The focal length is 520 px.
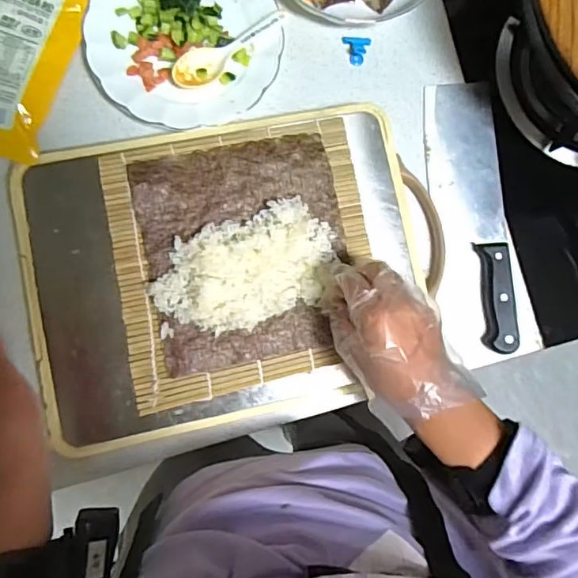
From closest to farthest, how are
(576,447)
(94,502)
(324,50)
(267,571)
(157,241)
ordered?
(267,571)
(157,241)
(324,50)
(94,502)
(576,447)

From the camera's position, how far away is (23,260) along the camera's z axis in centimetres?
48.0

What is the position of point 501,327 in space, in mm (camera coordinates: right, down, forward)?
(213, 38, 533)

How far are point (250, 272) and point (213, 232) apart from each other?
0.05 metres

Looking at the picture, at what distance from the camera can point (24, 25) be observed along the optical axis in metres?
0.47

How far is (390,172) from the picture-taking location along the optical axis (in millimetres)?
518

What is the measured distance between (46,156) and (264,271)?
0.23 meters

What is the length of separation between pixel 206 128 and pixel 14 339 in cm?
26.9

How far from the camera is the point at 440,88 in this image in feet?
1.81

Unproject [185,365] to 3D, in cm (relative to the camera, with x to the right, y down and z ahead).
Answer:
(-9.4, 6.8, 48.4)

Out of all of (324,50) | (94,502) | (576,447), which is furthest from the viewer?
(576,447)

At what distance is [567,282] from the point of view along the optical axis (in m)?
0.70

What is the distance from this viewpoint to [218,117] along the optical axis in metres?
0.51

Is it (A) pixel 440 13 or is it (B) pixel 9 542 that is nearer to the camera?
(B) pixel 9 542

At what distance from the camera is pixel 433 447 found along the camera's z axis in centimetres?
38.8

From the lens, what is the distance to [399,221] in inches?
20.39

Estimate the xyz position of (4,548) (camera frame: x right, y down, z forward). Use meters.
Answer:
(-0.180, 0.163, 0.348)

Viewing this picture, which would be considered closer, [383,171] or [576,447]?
[383,171]

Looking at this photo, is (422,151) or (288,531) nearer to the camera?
(288,531)

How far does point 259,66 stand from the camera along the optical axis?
0.52 m

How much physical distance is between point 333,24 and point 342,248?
250mm

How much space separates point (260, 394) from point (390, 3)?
0.42 metres

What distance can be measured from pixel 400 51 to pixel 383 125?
101 millimetres
